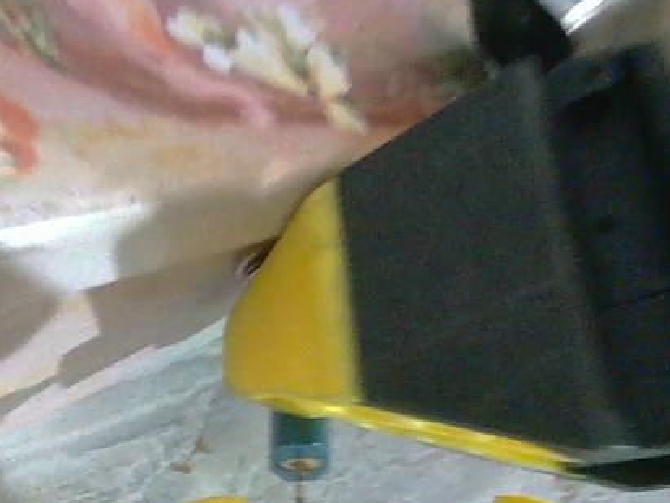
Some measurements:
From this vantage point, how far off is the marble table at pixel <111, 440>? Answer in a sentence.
Looking through the camera, the marble table at pixel <111, 440> is about 14.6 cm away.
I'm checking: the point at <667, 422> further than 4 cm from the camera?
yep
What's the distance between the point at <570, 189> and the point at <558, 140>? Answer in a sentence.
The estimated distance from the point at <558, 140> to the point at <570, 189> is 0.8 cm.
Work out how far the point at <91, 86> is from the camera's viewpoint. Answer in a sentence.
The distance between the camera and the point at <91, 86> comes out to 8.7 cm.
